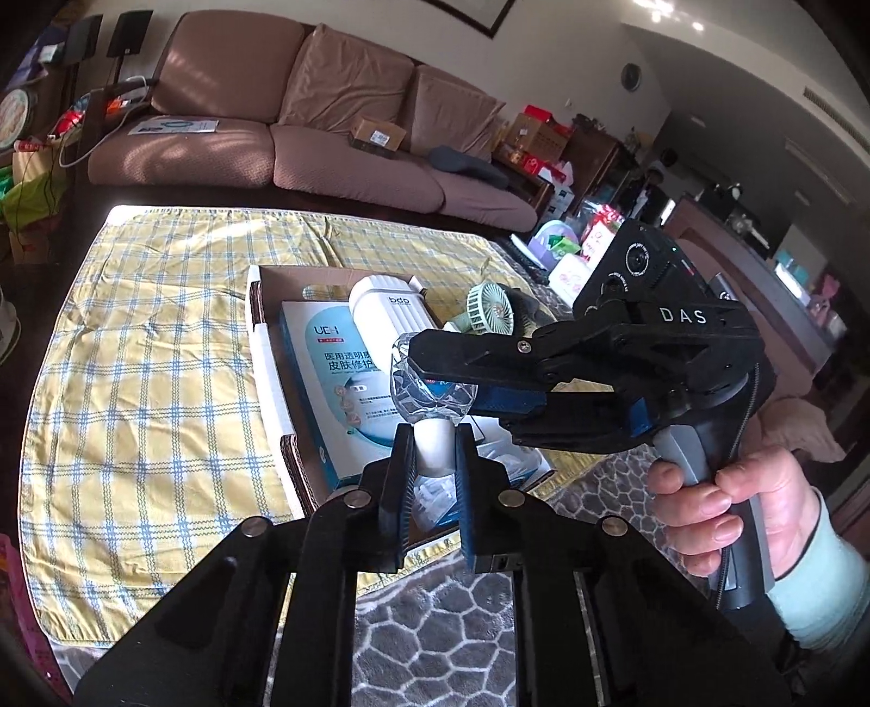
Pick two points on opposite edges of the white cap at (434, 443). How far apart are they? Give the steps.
Physical size ≈ 2.1 cm
Opposite edges: (434, 418), (434, 477)
Size in pixels = 477 − 418 = 59 px
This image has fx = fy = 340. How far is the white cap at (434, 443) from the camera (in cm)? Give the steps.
Depth = focal length × physical size / size in pixels = 340 × 2.1 / 59 = 12.1 cm
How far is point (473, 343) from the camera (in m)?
0.113
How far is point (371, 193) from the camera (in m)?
1.002
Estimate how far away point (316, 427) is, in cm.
22.4
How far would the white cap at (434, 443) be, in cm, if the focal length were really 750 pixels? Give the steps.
Depth = focal length × physical size / size in pixels = 750 × 2.1 / 59 = 26.7 cm
